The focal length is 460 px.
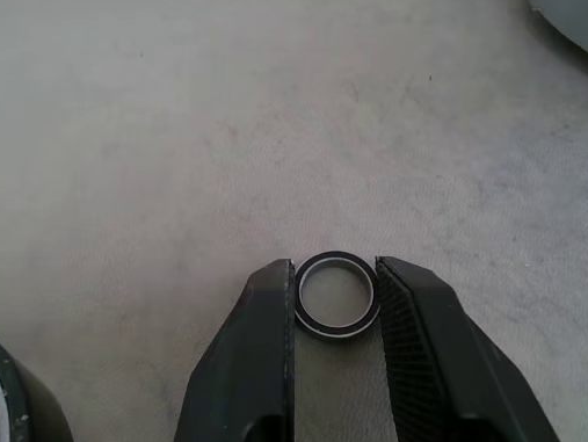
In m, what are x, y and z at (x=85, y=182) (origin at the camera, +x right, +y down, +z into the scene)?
(-0.053, -0.010, 0.113)

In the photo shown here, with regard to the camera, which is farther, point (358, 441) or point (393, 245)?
point (393, 245)

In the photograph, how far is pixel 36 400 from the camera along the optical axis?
0.217 feet

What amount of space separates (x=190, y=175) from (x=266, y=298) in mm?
46

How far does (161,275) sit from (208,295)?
1.2 centimetres

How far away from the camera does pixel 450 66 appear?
133 millimetres

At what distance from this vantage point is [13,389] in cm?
6.3

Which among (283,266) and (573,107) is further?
(573,107)

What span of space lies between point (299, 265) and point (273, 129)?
4.0 cm

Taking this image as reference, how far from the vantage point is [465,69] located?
13.2 cm

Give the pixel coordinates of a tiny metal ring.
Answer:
[335, 295]

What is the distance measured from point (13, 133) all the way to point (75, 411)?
77 mm

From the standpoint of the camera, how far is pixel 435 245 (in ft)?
0.346

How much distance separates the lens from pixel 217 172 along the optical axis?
11.5 centimetres

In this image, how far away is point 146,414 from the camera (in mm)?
86

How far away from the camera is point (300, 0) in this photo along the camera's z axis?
14.7 centimetres

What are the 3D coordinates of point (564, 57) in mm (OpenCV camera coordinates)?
(79, -48, 135)
